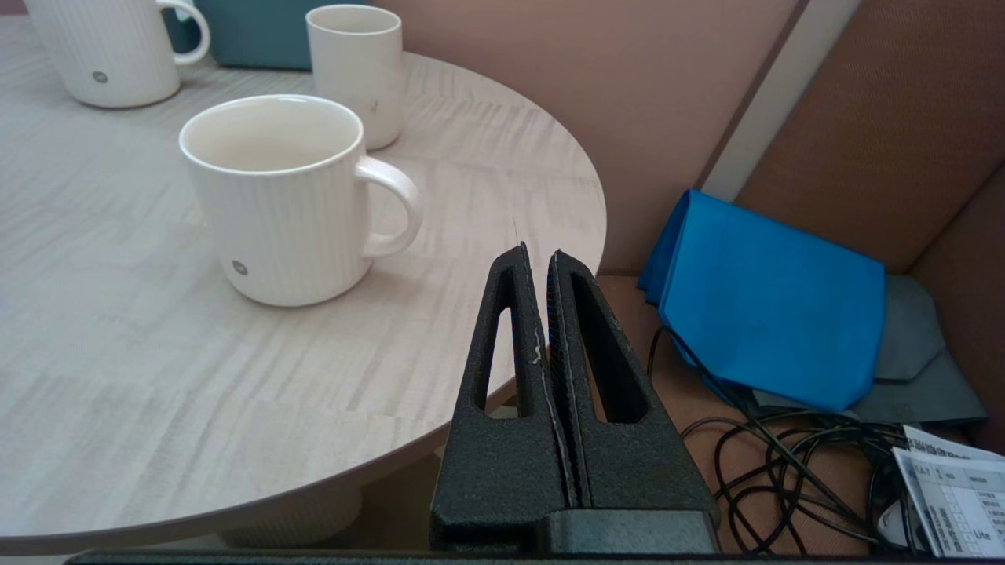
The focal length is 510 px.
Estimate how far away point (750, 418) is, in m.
0.539
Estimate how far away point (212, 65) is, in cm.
48.4
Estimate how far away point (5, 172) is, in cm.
34.8
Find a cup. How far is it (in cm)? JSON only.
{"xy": [283, 201], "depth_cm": 22.9}
